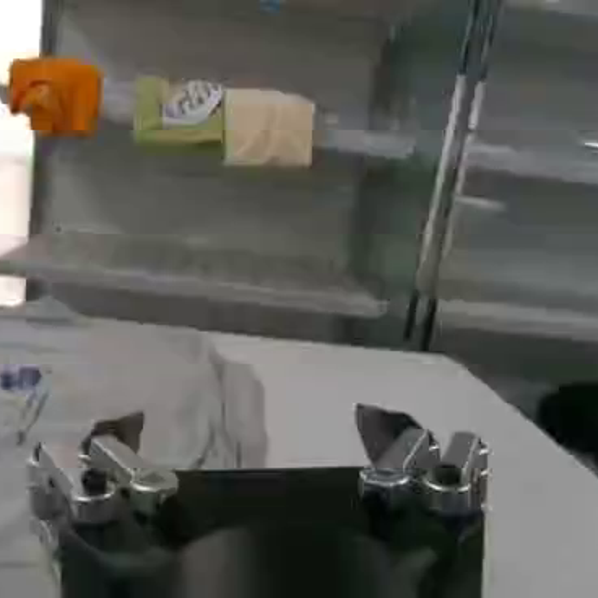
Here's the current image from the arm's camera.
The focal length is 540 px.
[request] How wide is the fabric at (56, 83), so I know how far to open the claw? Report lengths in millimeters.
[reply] Somewhere near 184 mm.
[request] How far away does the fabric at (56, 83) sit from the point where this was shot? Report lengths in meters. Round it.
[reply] Depth: 1.09 m.
